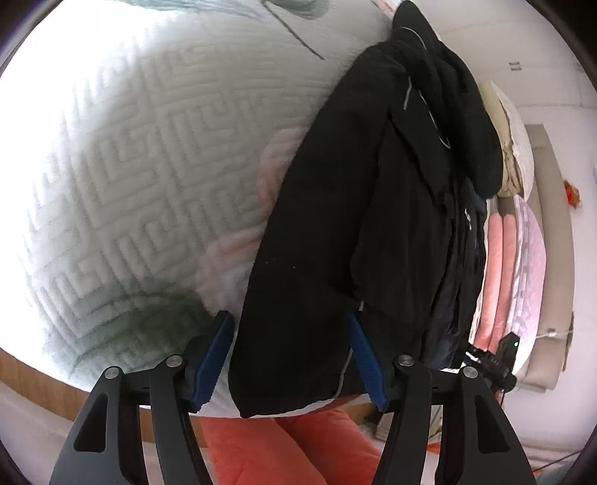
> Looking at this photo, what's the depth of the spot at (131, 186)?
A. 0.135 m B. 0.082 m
B
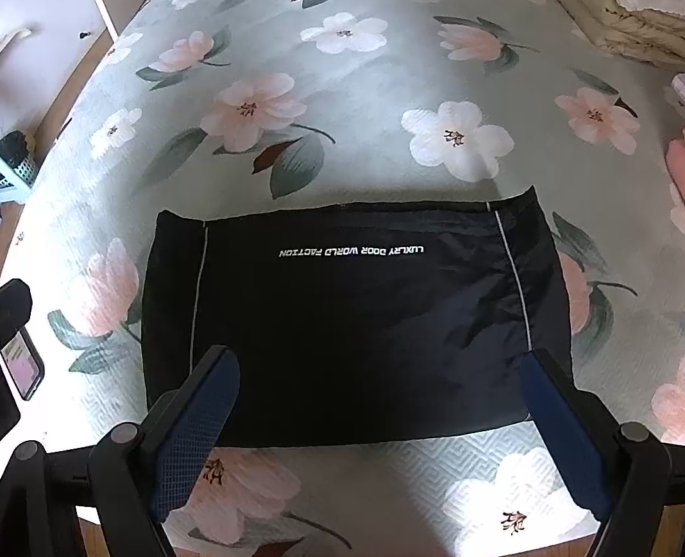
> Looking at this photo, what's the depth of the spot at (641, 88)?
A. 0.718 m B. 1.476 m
A
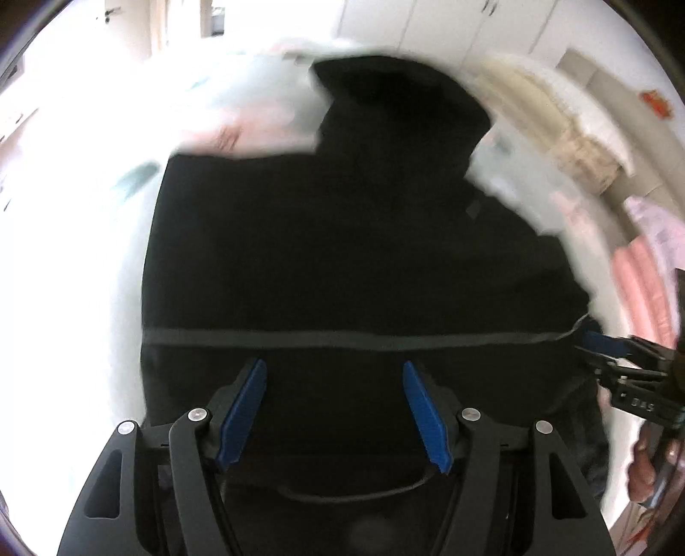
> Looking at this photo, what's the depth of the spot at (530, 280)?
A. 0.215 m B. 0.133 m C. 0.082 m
A
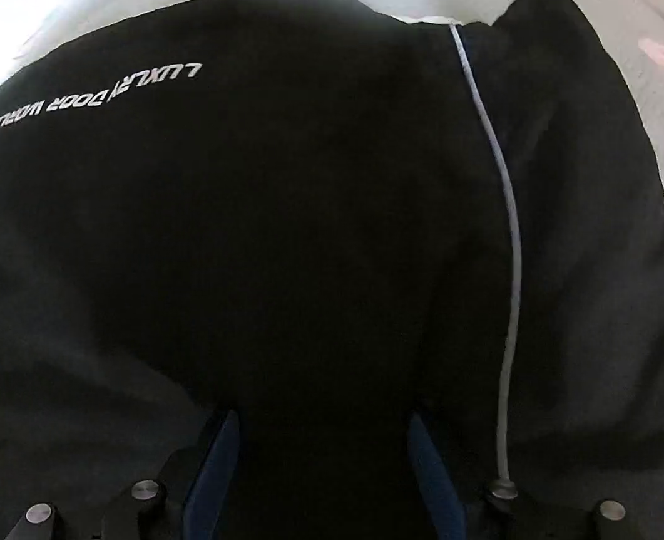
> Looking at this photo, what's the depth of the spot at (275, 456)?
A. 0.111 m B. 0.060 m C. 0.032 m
A
